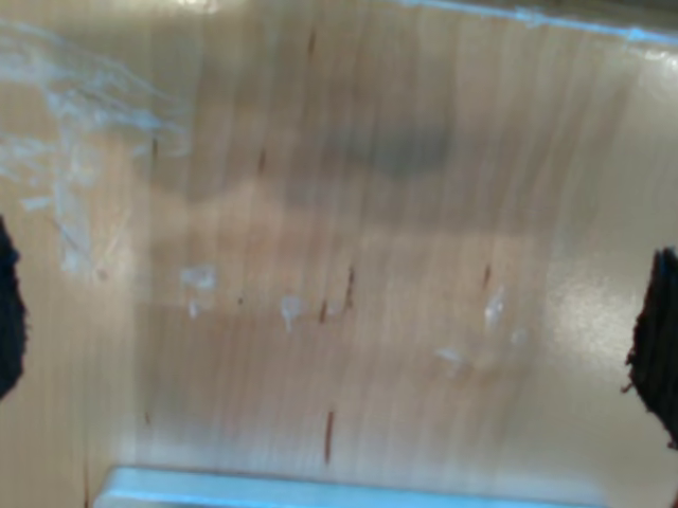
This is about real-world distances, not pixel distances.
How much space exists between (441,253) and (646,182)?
0.133ft

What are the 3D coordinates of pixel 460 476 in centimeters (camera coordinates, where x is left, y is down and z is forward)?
(-2.7, 5.3, 15.4)

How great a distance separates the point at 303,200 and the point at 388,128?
2.1 centimetres

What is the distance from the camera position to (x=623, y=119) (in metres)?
0.117

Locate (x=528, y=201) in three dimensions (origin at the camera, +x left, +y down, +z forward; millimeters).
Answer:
(-35, -10, 124)

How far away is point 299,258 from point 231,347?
0.026 metres

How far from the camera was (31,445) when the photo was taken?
0.148 meters

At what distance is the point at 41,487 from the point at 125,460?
2.3cm

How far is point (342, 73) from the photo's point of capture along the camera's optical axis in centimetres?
11.4

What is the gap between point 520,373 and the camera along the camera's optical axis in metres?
0.141

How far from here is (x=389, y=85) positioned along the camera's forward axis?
0.115 meters

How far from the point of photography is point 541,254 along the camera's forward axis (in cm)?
12.9

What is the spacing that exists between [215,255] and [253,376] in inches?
1.17

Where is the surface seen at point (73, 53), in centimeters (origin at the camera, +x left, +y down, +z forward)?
(4.7, -3.4, 11.2)

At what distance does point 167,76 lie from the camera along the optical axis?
114 mm

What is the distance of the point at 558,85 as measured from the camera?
0.377 feet

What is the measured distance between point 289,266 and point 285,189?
0.016 meters

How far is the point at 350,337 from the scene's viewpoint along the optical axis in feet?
0.449
